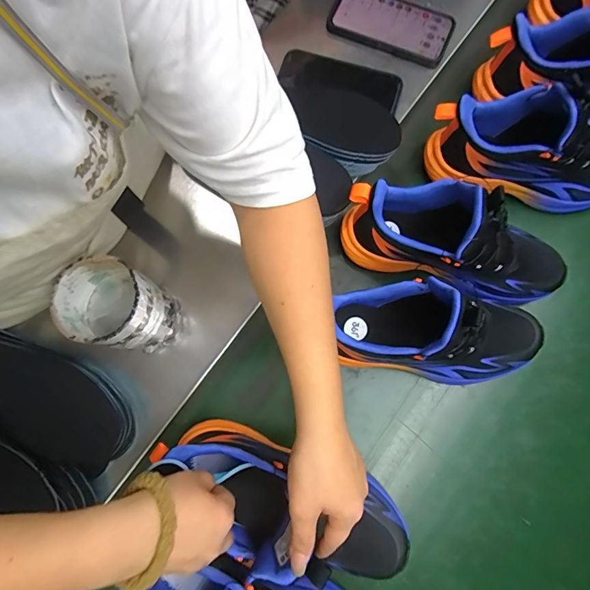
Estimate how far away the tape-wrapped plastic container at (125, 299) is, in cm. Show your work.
Opposite edges: (49, 307), (181, 307)
Physical size across the line of sight ≈ 13.8 cm
Apparent size = 181 - 49 = 132 px
Focal length ≈ 400 px
Depth = focal length · physical size / apparent size = 400 · 13.8 / 132 = 41.8 cm
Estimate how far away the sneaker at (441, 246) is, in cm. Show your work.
Opposite edges: (342, 217), (566, 274)
Physical size across the line of sight ≈ 25.4 cm
Apparent size = √((566 - 342)² + (274 - 217)²) = 231 px
Depth = focal length · physical size / apparent size = 400 · 25.4 / 231 = 44.0 cm
